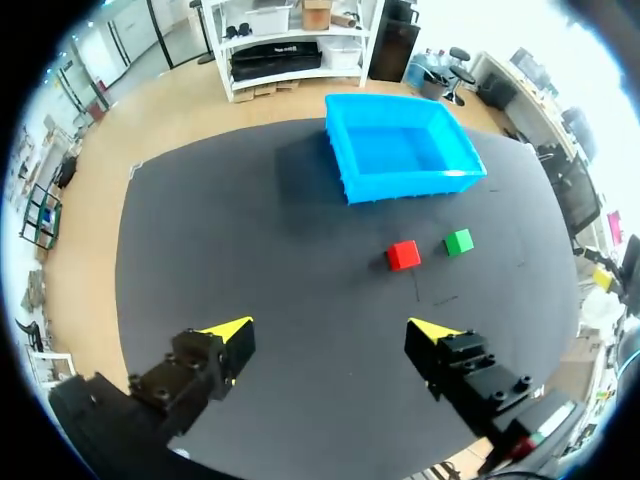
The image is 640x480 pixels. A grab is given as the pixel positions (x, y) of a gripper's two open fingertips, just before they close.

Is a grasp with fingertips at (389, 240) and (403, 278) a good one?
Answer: Yes

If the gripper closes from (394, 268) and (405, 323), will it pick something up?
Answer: No

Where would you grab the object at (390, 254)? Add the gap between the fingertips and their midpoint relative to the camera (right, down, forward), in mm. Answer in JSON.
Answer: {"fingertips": [[379, 273], [420, 246]], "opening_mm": 72, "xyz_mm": [94, 19, 264]}

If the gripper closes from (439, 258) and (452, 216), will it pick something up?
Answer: No

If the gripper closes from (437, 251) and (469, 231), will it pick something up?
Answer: Yes

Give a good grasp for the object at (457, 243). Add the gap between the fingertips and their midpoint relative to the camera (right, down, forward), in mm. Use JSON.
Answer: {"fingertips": [[444, 224], [468, 261]], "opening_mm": 69, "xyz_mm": [193, -2, 278]}

